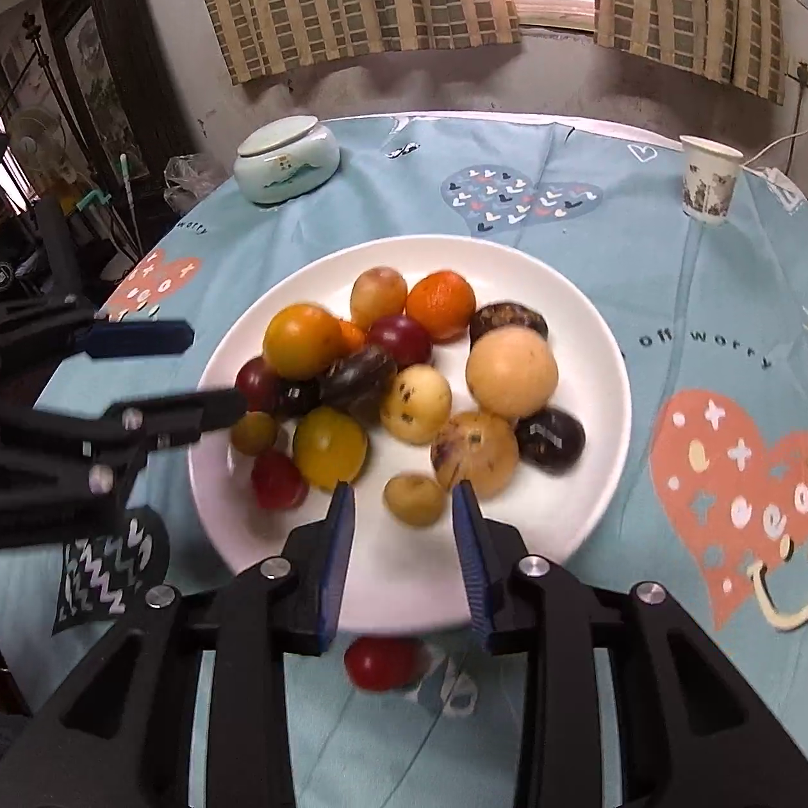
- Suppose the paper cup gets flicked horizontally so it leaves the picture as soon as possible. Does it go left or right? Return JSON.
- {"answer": "right"}
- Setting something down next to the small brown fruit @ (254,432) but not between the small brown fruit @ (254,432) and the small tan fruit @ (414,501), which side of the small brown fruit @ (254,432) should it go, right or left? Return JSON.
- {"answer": "left"}
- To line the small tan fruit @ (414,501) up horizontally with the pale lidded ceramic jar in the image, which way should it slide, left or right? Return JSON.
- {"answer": "left"}
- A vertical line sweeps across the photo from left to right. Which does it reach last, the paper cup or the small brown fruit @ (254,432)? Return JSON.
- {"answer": "the paper cup"}
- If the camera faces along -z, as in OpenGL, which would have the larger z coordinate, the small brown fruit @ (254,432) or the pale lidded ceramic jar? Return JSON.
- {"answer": "the small brown fruit"}
